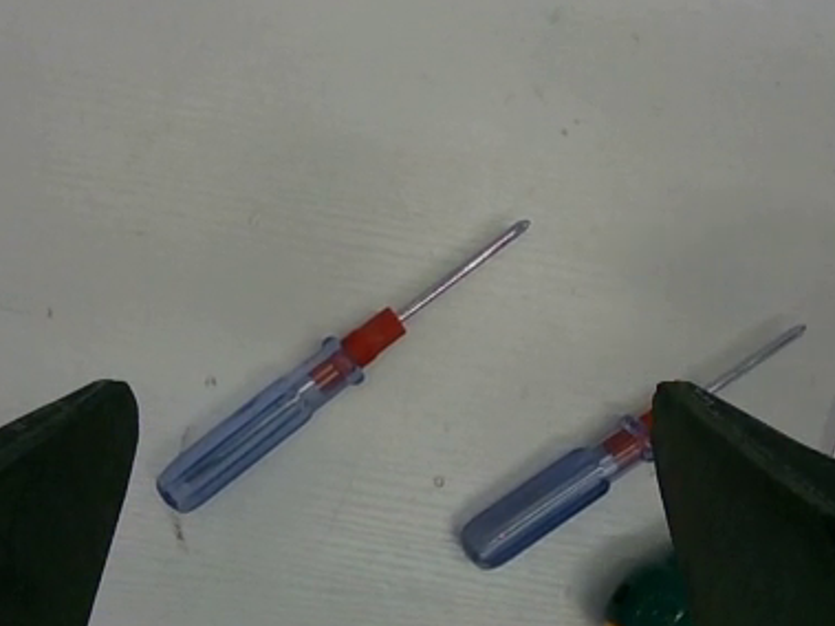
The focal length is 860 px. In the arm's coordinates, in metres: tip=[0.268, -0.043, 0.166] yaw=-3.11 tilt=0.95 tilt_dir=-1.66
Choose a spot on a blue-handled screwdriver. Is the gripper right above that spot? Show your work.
Blue-handled screwdriver: pixel (234, 446)
Going straight down, the gripper lands at: (334, 377)
Gap right in the picture ≈ -0.034 m
Gap up in the picture ≈ -0.024 m
Picture right, in the arm's axes = (cos(yaw), sin(yaw)) = (cos(-3.11), sin(-3.11)) = (-1.000, -0.032)
Picture up, in the arm's axes = (-sin(yaw), cos(yaw)) = (0.032, -1.000)
Move = gap right × picture right + gap up × picture up = -0.034 × (-1.000, -0.032) + (-0.024) × (0.032, -1.000) = (0.033, 0.025) m
Goal = tip + move = (0.268, -0.043) + (0.033, 0.025) = (0.301, -0.018) m
Length of the move = √(0.033² + 0.025²) = 0.041 m
Lined up (within 0.02 m)? 0.041 ≥ 0.02, so no
